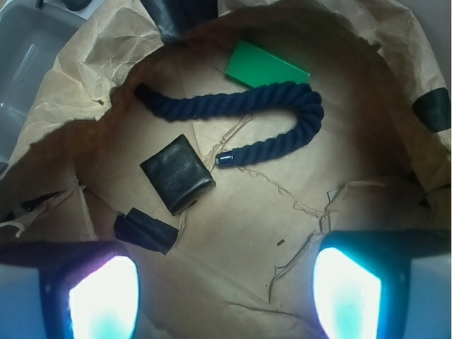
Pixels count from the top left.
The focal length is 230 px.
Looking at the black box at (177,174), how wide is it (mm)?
Best guess: 40 mm.

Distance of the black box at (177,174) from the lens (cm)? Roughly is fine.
It's about 17 cm away.

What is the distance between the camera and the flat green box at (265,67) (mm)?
Looks like 173 mm.

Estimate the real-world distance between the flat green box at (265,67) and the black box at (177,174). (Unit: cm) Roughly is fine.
10 cm or so.

